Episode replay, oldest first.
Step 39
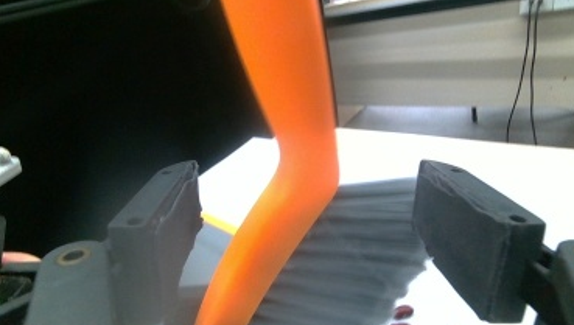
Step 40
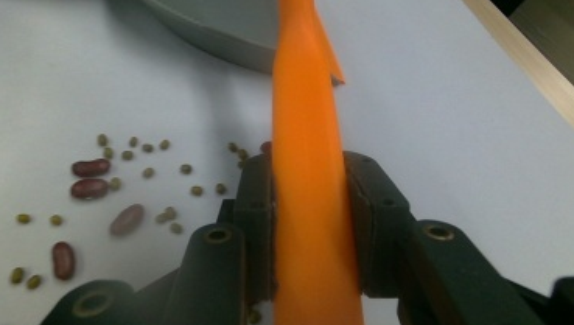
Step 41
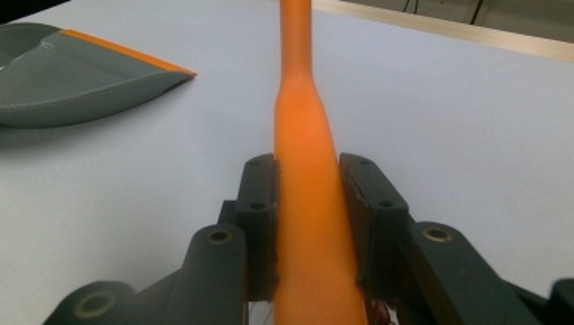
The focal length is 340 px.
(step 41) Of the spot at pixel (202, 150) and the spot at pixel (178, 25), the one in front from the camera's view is the spot at pixel (202, 150).
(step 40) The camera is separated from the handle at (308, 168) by 89 mm.
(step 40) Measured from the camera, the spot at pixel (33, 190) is 140 mm away.
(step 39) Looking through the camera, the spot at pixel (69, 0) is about 995 mm away.
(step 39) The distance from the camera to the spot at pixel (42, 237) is 1038 mm.
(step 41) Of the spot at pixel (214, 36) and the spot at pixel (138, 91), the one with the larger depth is the spot at pixel (214, 36).
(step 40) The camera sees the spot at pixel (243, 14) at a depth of 248 mm.
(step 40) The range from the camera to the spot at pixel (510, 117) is 259 mm.
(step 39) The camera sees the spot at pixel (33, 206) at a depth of 1006 mm.
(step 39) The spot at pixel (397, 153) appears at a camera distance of 464 mm.
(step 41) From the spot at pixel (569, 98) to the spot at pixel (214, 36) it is 315 mm.
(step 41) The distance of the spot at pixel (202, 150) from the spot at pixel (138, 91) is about 75 mm.
